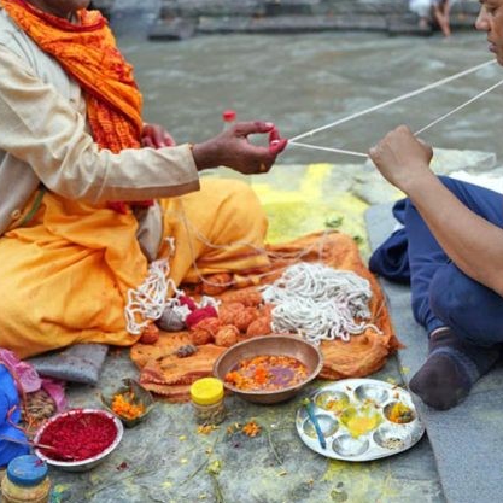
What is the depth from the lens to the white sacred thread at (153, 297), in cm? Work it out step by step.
Edge pixels: (170, 272), (126, 327)
True size across the line of sight ≈ 27.9 cm
Apparent size = √((170 - 126)² + (327 - 272)²) = 70 px
Focal length ≈ 850 px
Depth = focal length · true size / apparent size = 850 · 27.9 / 70 = 338.8 cm
